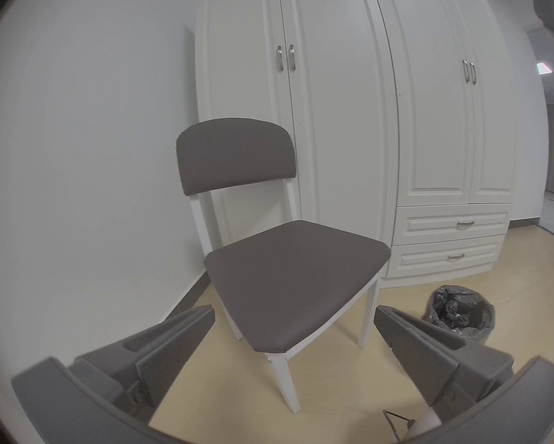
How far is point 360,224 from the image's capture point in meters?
0.691

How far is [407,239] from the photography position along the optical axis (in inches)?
26.20

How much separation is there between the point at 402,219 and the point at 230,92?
34.76 inches

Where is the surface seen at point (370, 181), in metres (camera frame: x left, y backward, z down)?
(-0.360, -0.619, -0.160)

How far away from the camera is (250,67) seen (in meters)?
0.552

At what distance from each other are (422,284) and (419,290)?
58 millimetres

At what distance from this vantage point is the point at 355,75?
49.0cm

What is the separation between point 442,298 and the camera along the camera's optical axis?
15.64 inches

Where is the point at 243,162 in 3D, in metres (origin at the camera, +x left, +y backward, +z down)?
(0.101, -0.512, -0.177)

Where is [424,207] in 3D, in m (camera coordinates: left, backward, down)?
(-0.619, -0.599, -0.064)

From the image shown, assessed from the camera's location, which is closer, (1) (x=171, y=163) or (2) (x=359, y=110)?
(2) (x=359, y=110)

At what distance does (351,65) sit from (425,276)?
102.5cm

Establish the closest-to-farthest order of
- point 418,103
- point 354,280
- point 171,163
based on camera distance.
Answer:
point 354,280, point 418,103, point 171,163

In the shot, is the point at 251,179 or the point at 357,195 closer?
the point at 251,179

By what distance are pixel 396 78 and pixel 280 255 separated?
751mm

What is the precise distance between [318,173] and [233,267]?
463 millimetres

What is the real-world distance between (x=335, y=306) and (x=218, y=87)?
2.759 feet

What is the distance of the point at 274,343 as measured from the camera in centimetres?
20.9

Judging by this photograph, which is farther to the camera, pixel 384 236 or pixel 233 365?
pixel 384 236

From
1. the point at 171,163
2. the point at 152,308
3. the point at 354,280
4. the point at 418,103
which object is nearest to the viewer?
the point at 354,280

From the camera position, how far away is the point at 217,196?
2.549 feet

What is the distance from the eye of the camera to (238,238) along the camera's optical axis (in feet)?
2.723

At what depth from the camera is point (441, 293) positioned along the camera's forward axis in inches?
15.93
